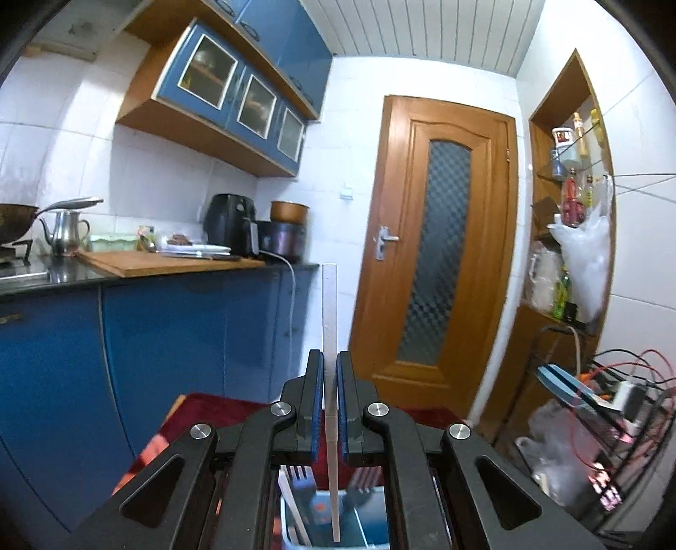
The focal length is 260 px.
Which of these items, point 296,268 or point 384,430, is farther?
point 296,268

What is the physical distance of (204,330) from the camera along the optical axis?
2.478 ft

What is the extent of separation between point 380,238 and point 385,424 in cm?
133.1

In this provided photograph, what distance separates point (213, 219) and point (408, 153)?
1.071 meters

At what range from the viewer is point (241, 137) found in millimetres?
953

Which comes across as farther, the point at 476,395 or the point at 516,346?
the point at 476,395

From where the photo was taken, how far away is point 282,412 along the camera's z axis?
77mm

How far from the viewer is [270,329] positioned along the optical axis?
1.190 metres

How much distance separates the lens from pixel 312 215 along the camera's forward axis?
154.2cm

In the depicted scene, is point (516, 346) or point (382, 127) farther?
point (382, 127)

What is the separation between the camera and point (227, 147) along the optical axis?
1.032 meters

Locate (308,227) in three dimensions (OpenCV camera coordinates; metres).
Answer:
(-0.145, -0.375, 1.558)

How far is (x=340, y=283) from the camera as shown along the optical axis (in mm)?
1534

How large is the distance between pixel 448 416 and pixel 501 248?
1.133m

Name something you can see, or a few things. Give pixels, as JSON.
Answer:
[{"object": "box", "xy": [291, 522]}]

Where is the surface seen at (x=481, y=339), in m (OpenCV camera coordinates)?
(0.846, 0.286, 1.291)

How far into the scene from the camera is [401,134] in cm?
125.0

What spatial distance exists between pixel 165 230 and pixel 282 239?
1.996 feet
